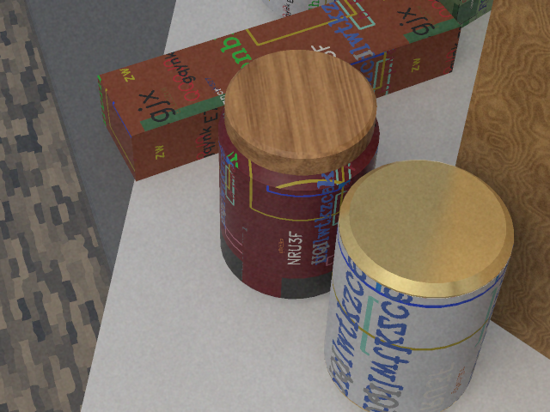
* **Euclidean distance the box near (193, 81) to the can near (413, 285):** 221 millimeters
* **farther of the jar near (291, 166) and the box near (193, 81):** The box
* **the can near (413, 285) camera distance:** 448 millimeters
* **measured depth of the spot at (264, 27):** 647 millimeters
